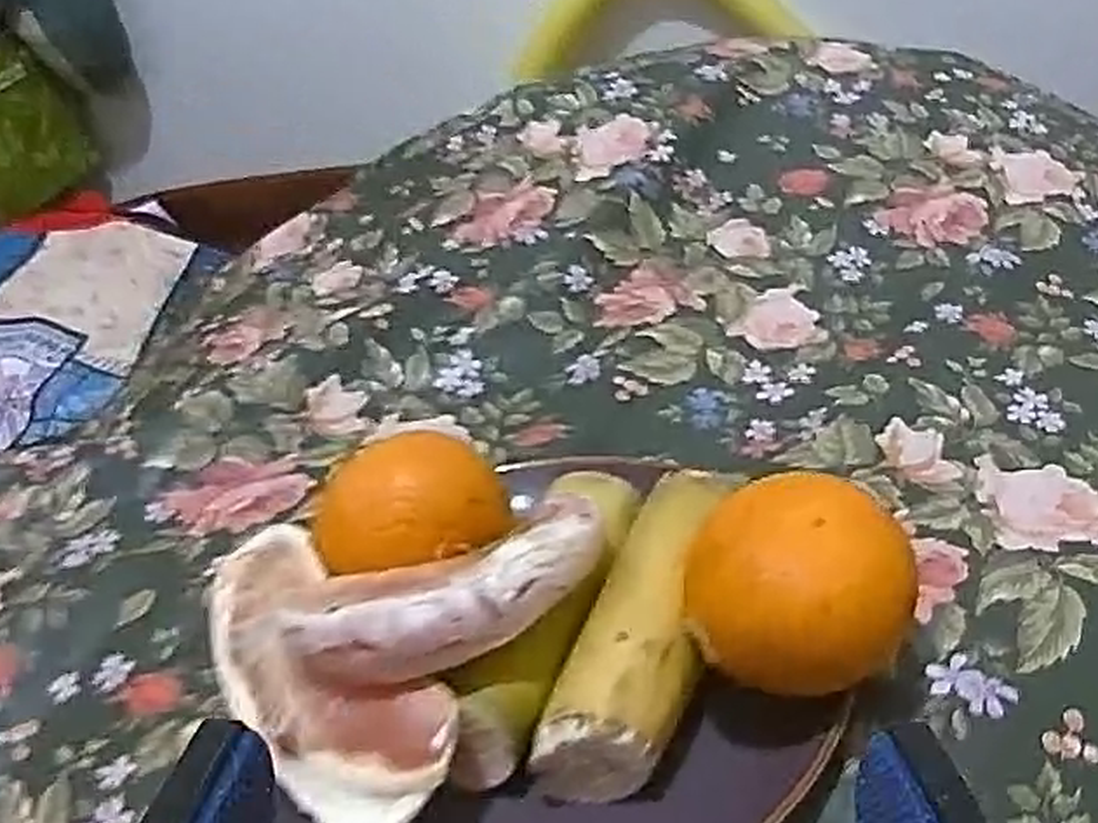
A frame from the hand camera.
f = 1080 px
<question>If my eyes are on the small orange at (797, 571) and I'm where the camera is, should I glance left or right to spot the tangerine at (411, 500)?</question>
<answer>left</answer>
<question>Which half of a non-mirrored copy of this photo contains the small orange at (797, 571), left or right?</question>
<answer>right</answer>
